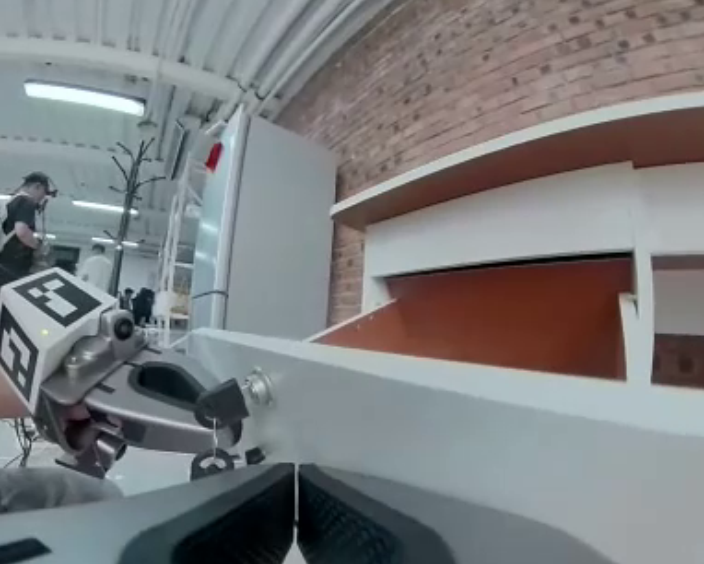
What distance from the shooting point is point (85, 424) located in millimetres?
127

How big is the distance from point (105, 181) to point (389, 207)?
6.006m

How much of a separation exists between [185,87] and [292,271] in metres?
2.403

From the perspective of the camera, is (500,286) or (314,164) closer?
(500,286)

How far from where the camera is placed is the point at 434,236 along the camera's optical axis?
1.140ft

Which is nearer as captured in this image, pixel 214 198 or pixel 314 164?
pixel 214 198

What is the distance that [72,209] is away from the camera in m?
4.015

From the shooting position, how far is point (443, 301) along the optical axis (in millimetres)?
397

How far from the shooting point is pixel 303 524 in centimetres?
8.3

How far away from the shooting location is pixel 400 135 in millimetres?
1267

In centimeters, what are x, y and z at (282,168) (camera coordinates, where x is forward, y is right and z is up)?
(126.0, -30.7, 53.8)

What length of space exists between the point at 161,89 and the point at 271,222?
2741 millimetres

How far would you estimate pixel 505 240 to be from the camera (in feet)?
0.925

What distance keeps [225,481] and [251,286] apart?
1.088 metres

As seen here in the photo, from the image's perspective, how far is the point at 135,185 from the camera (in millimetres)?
1508

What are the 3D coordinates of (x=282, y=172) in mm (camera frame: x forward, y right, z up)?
(1258, -307, 518)

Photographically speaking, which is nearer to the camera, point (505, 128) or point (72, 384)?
point (72, 384)

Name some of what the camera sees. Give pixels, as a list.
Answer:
- panel (505, 423)
